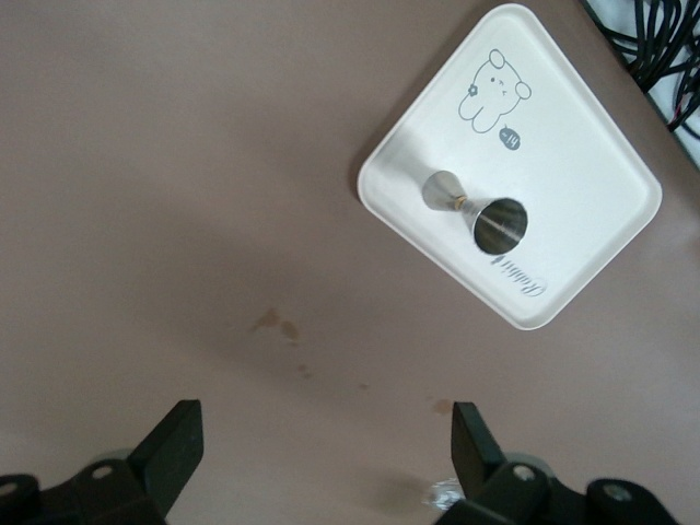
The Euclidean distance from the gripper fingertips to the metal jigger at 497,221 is 220mm.
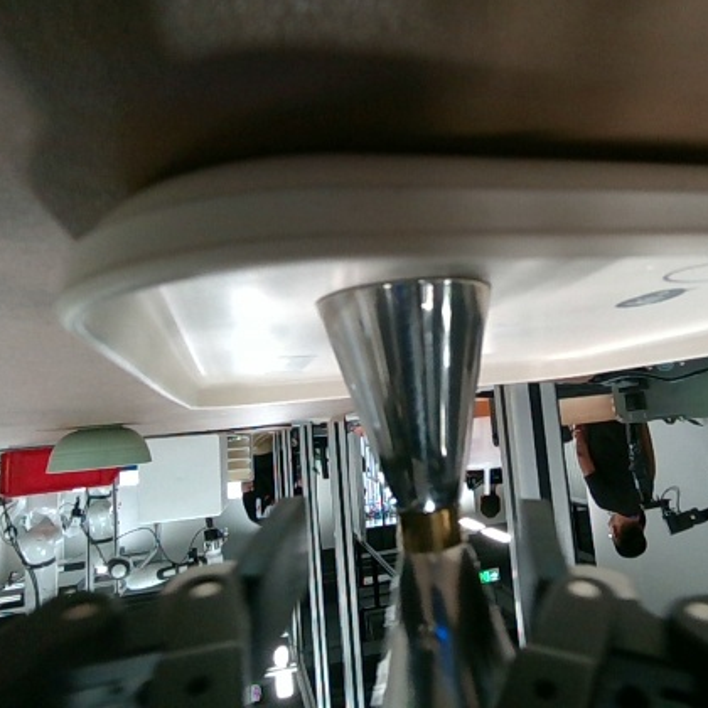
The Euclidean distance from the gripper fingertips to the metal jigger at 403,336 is 69mm.
